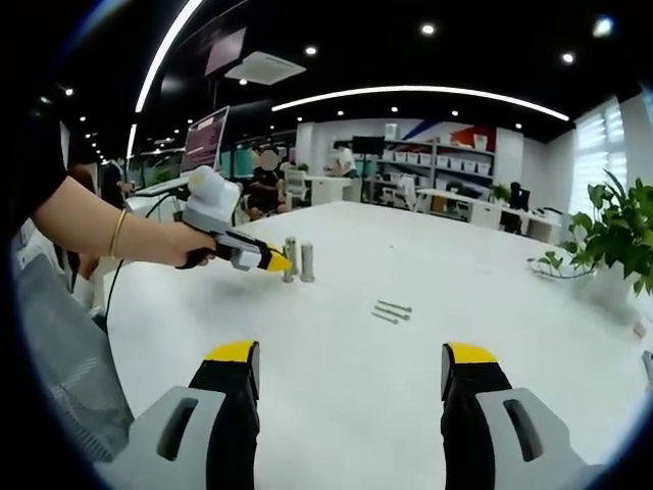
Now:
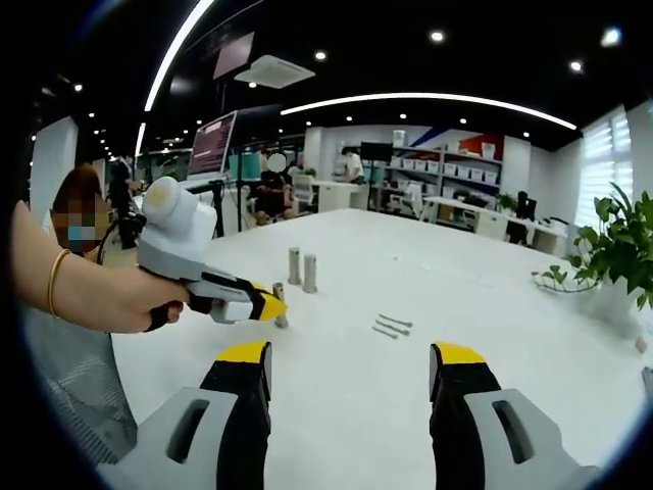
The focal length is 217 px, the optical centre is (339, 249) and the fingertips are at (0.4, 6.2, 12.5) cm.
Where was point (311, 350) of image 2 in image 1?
[310, 337]
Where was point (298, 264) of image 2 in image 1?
[295, 254]
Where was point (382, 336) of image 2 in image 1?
[382, 321]
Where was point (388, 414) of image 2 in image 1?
[391, 400]
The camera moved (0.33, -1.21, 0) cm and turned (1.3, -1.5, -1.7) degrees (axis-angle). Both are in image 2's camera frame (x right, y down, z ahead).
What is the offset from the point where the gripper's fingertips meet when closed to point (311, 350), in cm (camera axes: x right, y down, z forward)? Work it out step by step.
Same point in image 1: (310, 337)
Lens distortion: small
With the camera's turn undone = (310, 337) rotated by (-1.3, 1.5, 1.7) degrees = (313, 342)
Disparity in y = 342 - 350 = -8 px, too small to triangulate
Depth ~ 23.5 cm
Right of the camera ~ -3.3 cm
Down from the camera ~ 11.9 cm
From the fingertips = (right, down, depth) - fingertips = (-3.3, 11.9, 23.5) - (0.4, 6.2, 12.5) = (-3.7, 5.7, 11.0) cm
Between the fingers? no
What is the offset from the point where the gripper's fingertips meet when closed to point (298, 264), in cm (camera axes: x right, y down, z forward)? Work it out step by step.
Same point in image 1: (295, 254)
Lens distortion: small
With the camera's turn undone = (295, 254) rotated by (-1.3, 1.5, 1.7) degrees = (301, 258)
Disparity in y = 258 - 264 = -6 px, too small to triangulate
Depth ~ 37.8 cm
Right of the camera ~ -7.3 cm
Down from the camera ~ 2.7 cm
From the fingertips = (right, down, depth) - fingertips = (-7.3, 2.7, 37.8) - (0.4, 6.2, 12.5) = (-7.7, -3.5, 25.3) cm
Between the fingers? no
